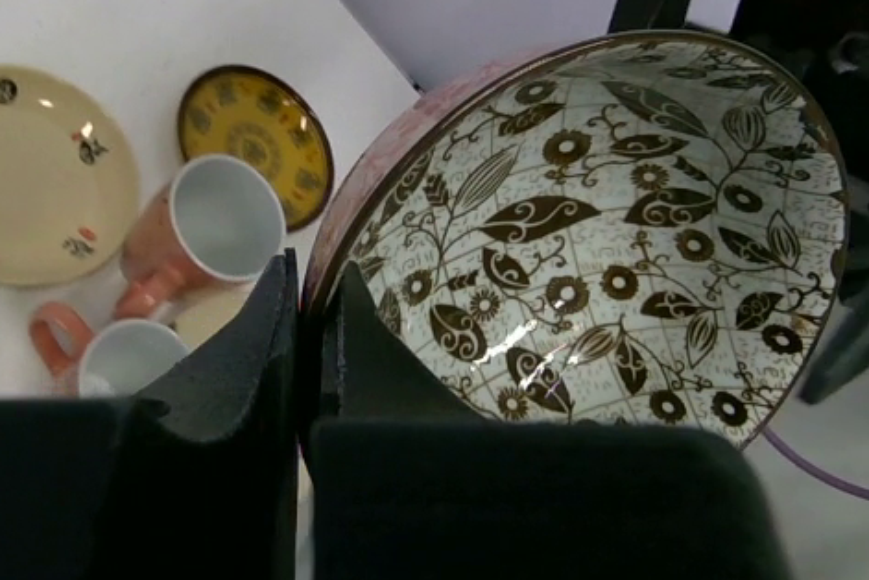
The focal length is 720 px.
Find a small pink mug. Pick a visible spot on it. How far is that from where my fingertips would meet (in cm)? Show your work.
Where the fingertips would meet: at (320, 272), depth ≈ 14.9 cm
Small pink mug: at (211, 228), depth ≈ 48.1 cm
Ahead = object depth - fingertip depth = 48.1 - 14.9 = 33.2 cm
Right of the fingertips ≈ -8.6 cm
Down from the fingertips ≈ 1.0 cm
Total distance = √(ahead² + right² + down²) = √(33.2² + (-8.6)² + 1.0²) = 34.3 cm
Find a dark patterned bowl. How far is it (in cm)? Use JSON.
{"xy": [596, 228], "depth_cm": 18.3}
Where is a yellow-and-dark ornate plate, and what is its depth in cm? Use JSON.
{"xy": [238, 111], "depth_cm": 61.4}
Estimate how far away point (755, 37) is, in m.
0.23
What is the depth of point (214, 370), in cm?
8.7
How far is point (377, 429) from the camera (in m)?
0.03
